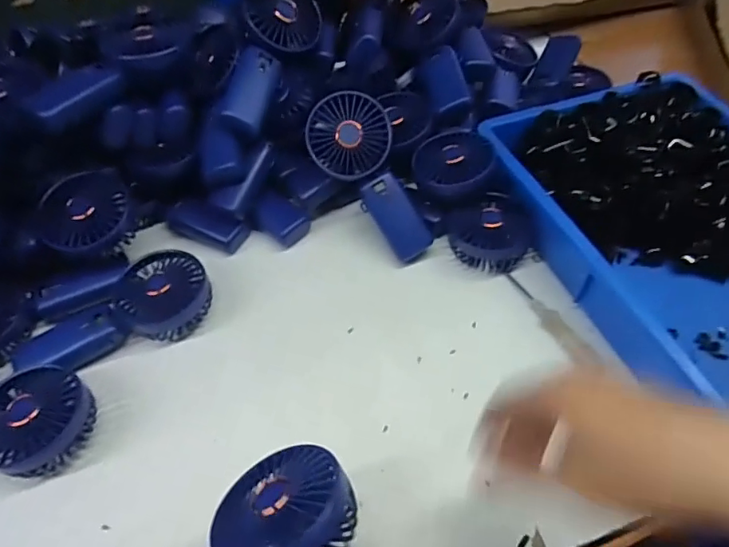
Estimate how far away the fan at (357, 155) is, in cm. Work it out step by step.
Edge pixels: (314, 105), (432, 242)
True size ≈ 18.5 cm
Size in pixels = √((432 − 314)² + (242 − 105)²) = 181 px
Focal length ≈ 530 px
Distance = focal length × true size / size in pixels = 530 × 18.5 / 181 = 54.2 cm
